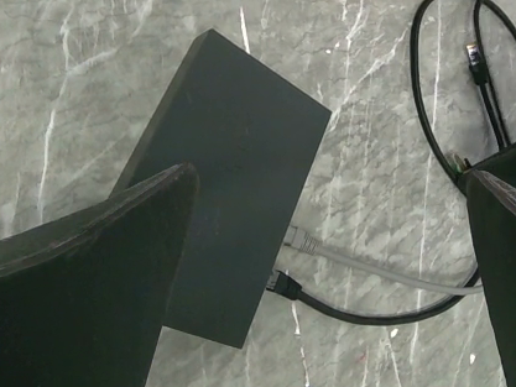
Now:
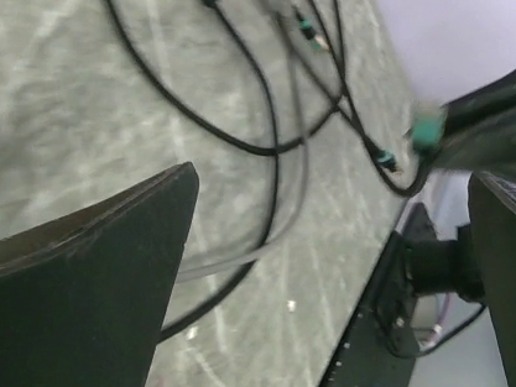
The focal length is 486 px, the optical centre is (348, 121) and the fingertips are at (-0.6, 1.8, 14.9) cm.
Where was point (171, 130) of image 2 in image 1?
[425, 167]
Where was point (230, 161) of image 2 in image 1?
[459, 210]
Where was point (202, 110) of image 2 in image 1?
[449, 160]
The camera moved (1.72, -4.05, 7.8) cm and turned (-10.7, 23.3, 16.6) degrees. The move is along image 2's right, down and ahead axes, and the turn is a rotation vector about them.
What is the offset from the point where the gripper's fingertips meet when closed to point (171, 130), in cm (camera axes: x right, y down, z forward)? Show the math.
Match in image 1: (425, 167)
Lens distortion: small
Corrected for the turn = (425, 167) rotated by (10.7, -23.3, -16.6) degrees = (223, 81)
Disparity in x = 223 - 171 = 52 px
Pixels from centre = 223 - 348 = -125 px
Depth = (focal length · move right - pixels from centre · move ahead) / disparity = (486 · 1.72 - (-125) · 7.8) / 52 = (835.92 - (-975)) / 52 = 1810.92 / 52 = 34.8 cm
Right of the camera = (x - centre x) · depth / focal length = (171 - 348) · 34.8 / 486 = -12.7 cm
Down from the camera = (y - centre y) · depth / focal length = (130 - 121) · 34.8 / 486 = 0.6 cm
Offset = (right, down, depth) - fingertips = (-12.7, 0.6, 34.8) - (-0.6, 1.8, 14.9) = (-12.1, -1.2, 19.9) cm
Would the fingertips close on that exact spot? no
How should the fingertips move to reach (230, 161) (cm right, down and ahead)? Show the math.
Match in image 1: (459, 210)
Lens distortion: small
Corrected for the turn = (459, 210) rotated by (10.7, -23.3, -16.6) degrees = (268, 112)
Disparity in y = 112 - 161 = -49 px
Pixels from centre = 112 - 121 = -9 px
Depth = (focal length · move down - pixels from centre · move ahead) / disparity = (486 · (-4.05) - (-9) · 7.8) / (-49) = (-1968.3 - (-70.2)) / (-49) = -1898.1 / (-49) = 38.7 cm
Right of the camera = (x - centre x) · depth / focal length = (230 - 348) · 38.7 / 486 = -9.4 cm
Down from the camera = (y - centre y) · depth / focal length = (161 - 121) · 38.7 / 486 = 3.2 cm
Offset = (right, down, depth) - fingertips = (-9.4, 3.2, 38.7) - (-0.6, 1.8, 14.9) = (-8.8, 1.4, 23.8) cm
Would the fingertips close on that exact spot? no
